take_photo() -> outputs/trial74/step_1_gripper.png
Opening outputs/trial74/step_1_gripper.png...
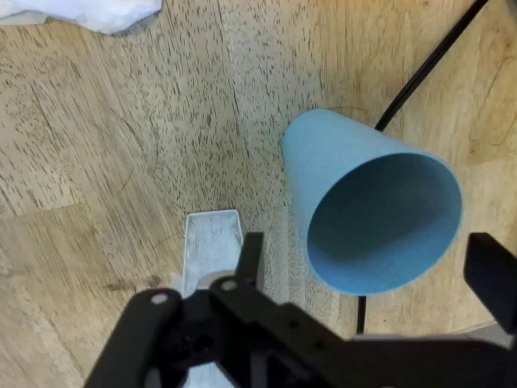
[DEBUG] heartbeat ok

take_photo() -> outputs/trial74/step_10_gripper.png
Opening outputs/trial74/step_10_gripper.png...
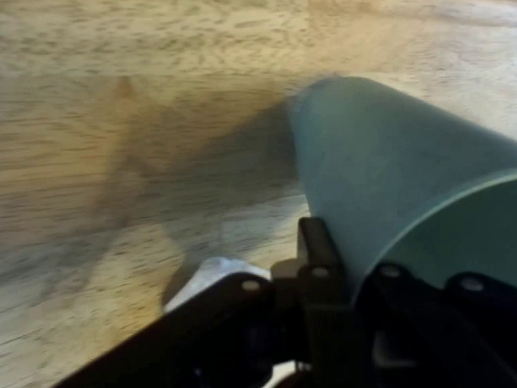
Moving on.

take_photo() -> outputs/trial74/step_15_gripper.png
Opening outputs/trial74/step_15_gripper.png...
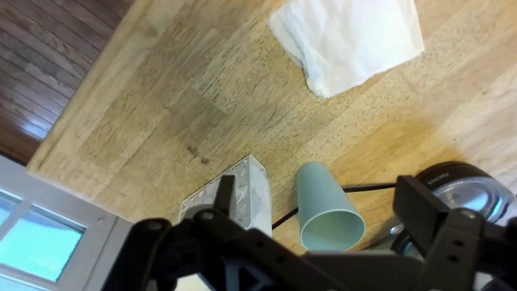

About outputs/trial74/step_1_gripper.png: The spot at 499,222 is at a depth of 38.1 centimeters.
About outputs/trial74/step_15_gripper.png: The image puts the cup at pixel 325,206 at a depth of 37.8 centimeters.
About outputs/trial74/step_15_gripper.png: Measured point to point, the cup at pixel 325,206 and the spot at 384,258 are 29.0 centimeters apart.
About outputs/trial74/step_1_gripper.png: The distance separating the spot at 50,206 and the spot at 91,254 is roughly 4.9 centimeters.
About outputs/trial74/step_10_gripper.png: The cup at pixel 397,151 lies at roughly 15.9 centimeters from the camera.
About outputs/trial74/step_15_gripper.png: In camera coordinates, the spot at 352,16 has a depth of 36.1 centimeters.
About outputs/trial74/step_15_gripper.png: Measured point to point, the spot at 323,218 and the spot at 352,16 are 28.1 centimeters apart.
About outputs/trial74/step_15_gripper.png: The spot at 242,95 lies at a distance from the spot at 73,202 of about 144.8 centimeters.
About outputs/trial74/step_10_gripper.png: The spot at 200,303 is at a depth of 11.3 centimeters.
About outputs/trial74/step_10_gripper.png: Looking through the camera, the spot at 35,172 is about 18.4 centimeters away.
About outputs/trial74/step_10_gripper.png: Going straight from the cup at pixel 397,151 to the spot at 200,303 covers 8.3 centimeters.
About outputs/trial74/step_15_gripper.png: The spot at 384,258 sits 9.4 centimeters from the camera.
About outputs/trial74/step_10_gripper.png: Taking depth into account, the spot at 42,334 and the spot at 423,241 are 17.3 centimeters apart.
